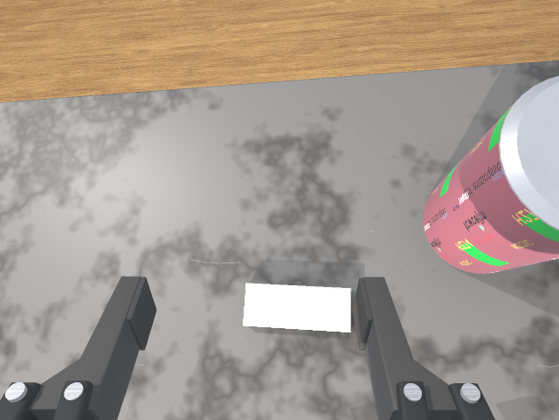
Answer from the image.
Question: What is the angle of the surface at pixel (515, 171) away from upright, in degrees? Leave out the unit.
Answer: 45

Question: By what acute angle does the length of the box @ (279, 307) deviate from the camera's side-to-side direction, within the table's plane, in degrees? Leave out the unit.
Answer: 3

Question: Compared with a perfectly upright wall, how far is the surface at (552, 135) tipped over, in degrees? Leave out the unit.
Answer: 90

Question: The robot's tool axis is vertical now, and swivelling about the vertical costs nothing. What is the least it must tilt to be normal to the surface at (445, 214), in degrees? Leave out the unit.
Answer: 90

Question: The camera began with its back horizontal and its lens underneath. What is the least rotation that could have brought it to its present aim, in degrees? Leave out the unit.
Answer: 16

